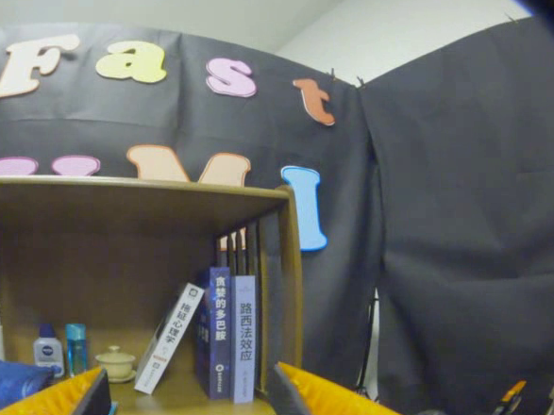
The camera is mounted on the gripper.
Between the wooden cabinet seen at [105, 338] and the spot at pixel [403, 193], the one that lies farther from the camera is the spot at pixel [403, 193].
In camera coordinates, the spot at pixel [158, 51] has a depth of 977 millimeters.
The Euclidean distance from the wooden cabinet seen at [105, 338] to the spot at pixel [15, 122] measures 737 millimeters.
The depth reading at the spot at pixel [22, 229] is 490 millimeters.
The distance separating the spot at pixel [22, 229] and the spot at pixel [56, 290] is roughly 176 millimeters.
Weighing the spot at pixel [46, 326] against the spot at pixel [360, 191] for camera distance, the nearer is the spot at pixel [46, 326].
